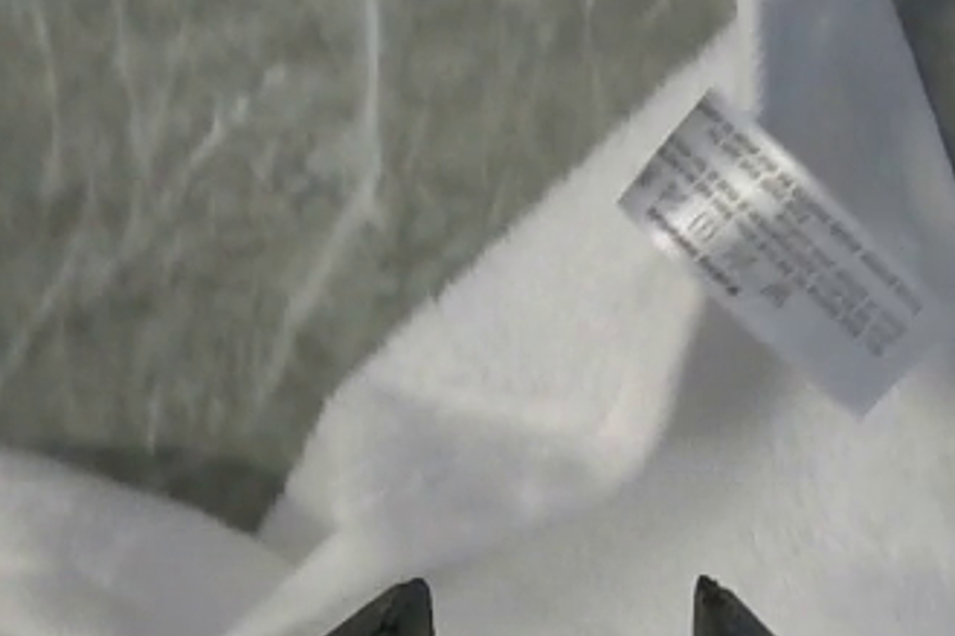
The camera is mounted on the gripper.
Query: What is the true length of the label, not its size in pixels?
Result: 61 millimetres
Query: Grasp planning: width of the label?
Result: 27 millimetres
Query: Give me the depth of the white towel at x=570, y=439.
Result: 243 millimetres
